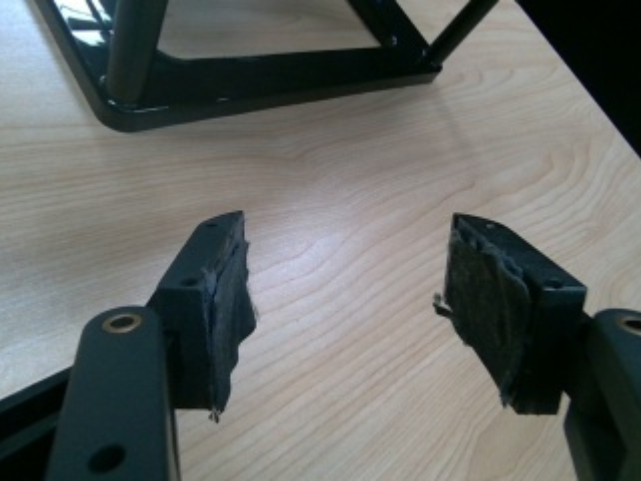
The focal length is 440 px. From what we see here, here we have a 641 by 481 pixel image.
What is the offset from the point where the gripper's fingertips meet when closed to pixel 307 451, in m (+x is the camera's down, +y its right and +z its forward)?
(0.079, -0.011, 0.055)

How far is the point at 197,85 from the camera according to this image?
0.698 feet

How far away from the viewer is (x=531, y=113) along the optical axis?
0.423 meters

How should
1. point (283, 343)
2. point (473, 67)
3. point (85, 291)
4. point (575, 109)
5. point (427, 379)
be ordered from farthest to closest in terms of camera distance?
point (575, 109) → point (473, 67) → point (427, 379) → point (283, 343) → point (85, 291)

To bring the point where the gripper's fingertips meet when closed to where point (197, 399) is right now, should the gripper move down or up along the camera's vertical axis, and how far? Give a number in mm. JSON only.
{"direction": "down", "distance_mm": 27}

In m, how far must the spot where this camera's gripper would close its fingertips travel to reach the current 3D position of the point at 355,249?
0.117

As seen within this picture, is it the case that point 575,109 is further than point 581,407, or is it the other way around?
point 575,109

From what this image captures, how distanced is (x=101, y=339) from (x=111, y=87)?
0.490 feet

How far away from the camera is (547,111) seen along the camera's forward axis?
44.5 centimetres

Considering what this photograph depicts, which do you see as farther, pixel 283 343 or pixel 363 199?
pixel 363 199

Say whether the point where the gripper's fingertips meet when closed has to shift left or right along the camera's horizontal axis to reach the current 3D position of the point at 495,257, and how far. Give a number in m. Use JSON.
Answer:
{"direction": "right", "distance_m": 0.028}

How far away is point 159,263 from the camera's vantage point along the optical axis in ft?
0.562

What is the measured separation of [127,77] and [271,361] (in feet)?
0.425

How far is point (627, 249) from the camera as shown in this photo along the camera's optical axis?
38.9 centimetres

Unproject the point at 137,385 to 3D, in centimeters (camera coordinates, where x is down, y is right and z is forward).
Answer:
(1.9, -2.4, 5.6)

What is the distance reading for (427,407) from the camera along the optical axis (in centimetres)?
20.4

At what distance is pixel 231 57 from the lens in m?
0.234

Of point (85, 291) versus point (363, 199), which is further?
point (363, 199)

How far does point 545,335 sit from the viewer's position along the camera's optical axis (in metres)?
0.074

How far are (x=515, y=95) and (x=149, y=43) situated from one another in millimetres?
372

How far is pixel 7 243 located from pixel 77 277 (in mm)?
26

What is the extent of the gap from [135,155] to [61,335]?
0.083 m

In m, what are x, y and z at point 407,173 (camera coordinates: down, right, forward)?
(-0.043, 0.055, 0.281)

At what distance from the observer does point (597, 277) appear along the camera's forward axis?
1.113ft

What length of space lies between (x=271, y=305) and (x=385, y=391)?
0.065 m

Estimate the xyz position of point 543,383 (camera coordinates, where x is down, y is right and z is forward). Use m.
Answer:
(0.025, 0.039, 0.077)

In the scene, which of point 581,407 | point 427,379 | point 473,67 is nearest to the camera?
point 581,407
